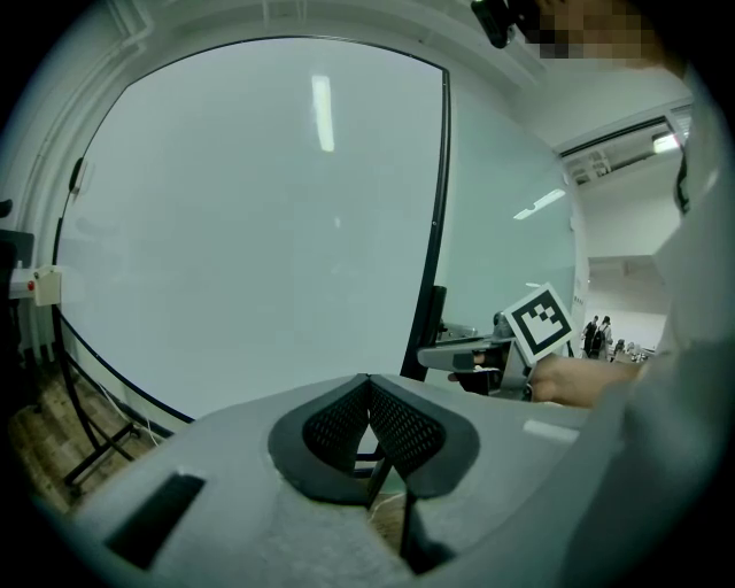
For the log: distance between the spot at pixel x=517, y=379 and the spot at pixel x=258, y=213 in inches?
16.5 inches

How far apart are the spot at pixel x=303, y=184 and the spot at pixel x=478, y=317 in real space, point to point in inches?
31.5 inches

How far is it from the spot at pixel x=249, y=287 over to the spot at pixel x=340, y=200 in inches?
8.4 inches

